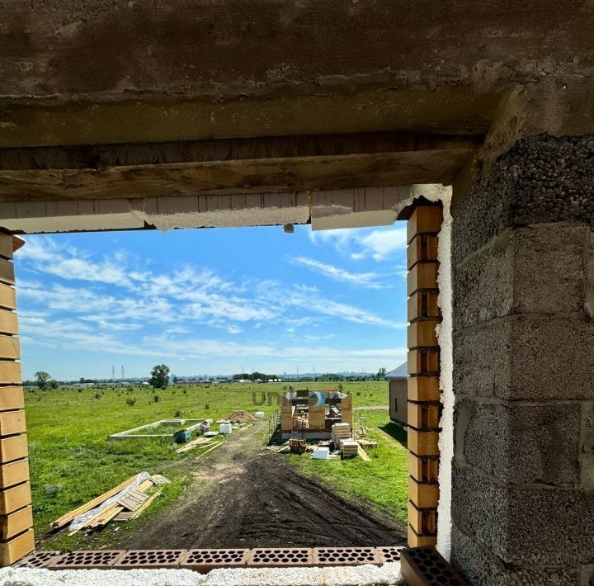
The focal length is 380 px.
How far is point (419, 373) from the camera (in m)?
1.347
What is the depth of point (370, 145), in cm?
95.7
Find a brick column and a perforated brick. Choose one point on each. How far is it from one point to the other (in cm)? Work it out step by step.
Brick column: at (424, 374), depth ≈ 134.5 cm
Perforated brick: at (86, 560), depth ≈ 137.1 cm
Offset across the image ≈ 138.3 cm
Depth offset = 137.1 − 134.5 = 2.6 cm
Distance = √(offset across the image² + depth offset²) = √(138.3² + 2.6²) = 138.3 cm
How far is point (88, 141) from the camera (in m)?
0.962
